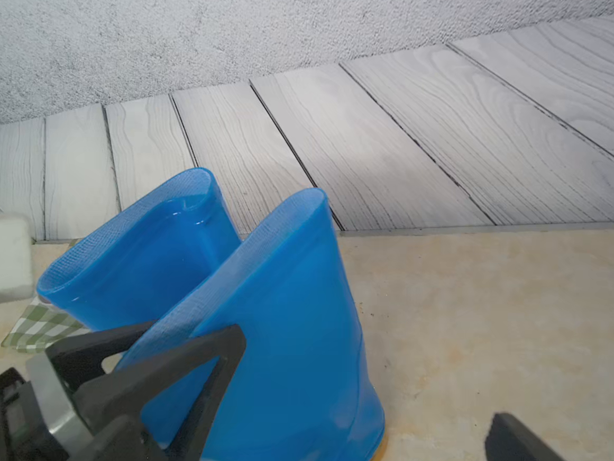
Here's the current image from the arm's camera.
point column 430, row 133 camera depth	47.2 cm
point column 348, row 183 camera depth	51.8 cm
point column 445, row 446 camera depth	35.4 cm
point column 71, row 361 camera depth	17.4 cm
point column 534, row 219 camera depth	47.9 cm
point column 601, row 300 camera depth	39.5 cm
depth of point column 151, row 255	26.6 cm
